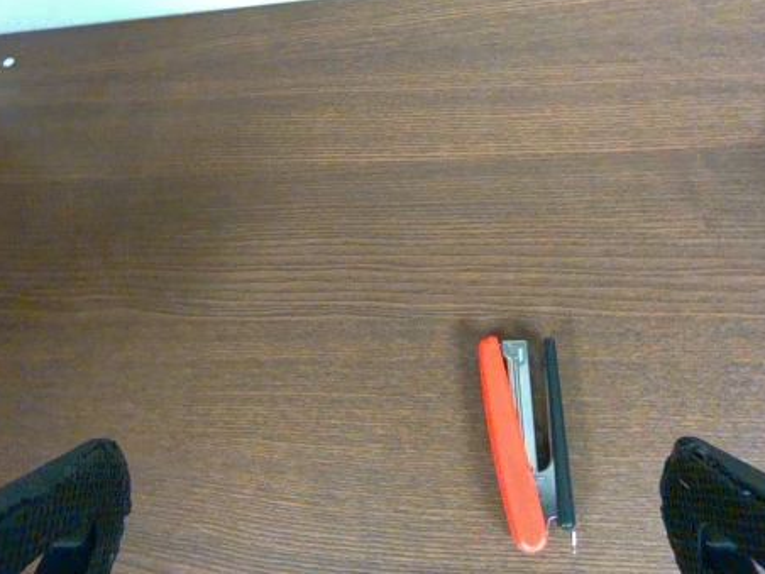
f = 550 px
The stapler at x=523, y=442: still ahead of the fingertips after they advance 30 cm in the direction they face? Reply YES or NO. NO
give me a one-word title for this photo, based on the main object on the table stapler
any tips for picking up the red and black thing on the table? grip it gently across its narrow middle and keep it from swinging open as you lift.
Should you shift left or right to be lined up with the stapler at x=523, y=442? right
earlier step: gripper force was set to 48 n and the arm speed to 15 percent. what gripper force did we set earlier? the gripper force was set to 48 n.
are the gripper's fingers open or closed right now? they're open, with a wide gap between them.
